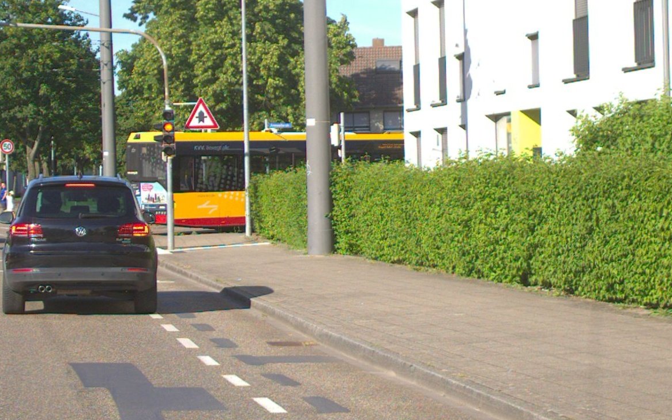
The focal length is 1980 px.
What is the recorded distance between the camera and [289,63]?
2972 inches

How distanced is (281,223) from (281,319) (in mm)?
26071

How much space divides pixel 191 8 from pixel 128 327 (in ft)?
184

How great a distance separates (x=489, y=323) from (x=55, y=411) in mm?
6528

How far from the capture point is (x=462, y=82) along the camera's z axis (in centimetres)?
4345

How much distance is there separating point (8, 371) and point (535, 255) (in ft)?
34.2

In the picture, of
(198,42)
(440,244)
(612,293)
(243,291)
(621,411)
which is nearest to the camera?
(621,411)

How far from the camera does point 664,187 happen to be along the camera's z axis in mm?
19643

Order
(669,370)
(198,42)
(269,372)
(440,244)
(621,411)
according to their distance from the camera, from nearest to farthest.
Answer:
(621,411), (669,370), (269,372), (440,244), (198,42)

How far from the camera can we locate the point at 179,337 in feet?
64.1

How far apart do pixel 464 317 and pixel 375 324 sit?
91 centimetres

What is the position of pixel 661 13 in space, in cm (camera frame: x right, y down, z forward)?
(515, -309, 3143)

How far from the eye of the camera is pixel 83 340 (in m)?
19.3

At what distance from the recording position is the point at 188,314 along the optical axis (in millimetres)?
22925

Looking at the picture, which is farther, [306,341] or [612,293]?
[612,293]

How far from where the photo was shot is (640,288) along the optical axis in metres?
21.0

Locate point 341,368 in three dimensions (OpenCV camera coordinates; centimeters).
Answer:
(5, 131, 1636)

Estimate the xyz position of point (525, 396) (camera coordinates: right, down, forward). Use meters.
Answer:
(1.27, 1.23, 13.23)

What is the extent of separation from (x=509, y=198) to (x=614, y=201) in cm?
428

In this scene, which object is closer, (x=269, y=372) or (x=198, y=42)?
(x=269, y=372)

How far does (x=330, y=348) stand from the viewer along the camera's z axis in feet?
61.0

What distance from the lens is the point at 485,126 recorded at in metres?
41.6

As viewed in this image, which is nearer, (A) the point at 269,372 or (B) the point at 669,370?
(B) the point at 669,370
